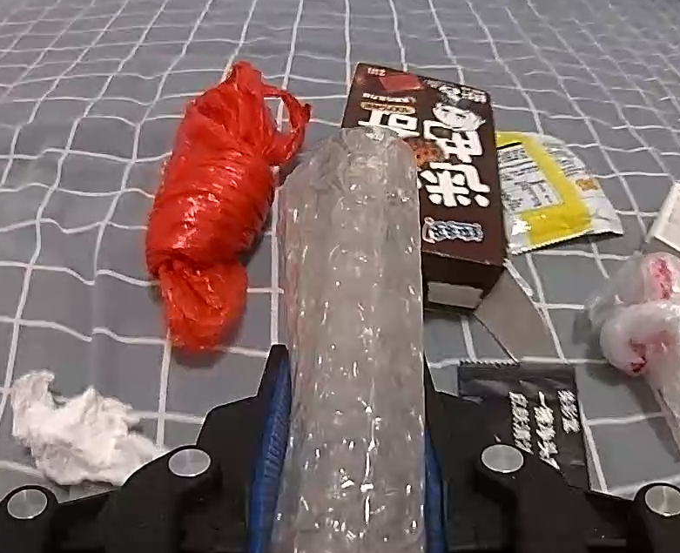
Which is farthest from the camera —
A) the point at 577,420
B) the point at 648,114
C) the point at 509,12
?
the point at 509,12

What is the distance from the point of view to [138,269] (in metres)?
0.264

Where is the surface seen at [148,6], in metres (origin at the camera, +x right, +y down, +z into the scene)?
(-0.211, -0.292, 0.506)

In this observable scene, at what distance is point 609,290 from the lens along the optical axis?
257mm

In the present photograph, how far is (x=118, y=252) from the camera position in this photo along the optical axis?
0.270m

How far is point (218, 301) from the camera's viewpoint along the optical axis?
225 mm

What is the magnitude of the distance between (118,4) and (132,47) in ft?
0.424

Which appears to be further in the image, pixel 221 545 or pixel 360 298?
pixel 360 298

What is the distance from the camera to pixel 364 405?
0.274 feet

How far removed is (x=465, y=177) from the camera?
272mm

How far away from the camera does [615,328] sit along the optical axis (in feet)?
0.777

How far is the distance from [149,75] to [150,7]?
0.555 ft

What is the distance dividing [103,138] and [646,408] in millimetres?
370

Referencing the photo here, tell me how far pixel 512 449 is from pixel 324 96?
35.1 cm

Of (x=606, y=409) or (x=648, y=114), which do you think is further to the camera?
(x=648, y=114)

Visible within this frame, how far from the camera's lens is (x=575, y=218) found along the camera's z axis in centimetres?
30.5

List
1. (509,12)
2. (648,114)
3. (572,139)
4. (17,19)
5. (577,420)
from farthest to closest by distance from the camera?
(509,12) > (17,19) > (648,114) > (572,139) > (577,420)

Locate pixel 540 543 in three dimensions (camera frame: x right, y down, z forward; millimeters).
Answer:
(26, 35, 61)

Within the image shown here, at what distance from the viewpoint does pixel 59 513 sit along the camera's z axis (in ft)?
0.218

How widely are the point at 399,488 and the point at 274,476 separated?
0.064 feet

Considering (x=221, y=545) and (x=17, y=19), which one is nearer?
(x=221, y=545)

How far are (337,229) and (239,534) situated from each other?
0.057 m

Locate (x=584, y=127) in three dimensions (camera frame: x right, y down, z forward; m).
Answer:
(0.200, -0.119, 0.394)
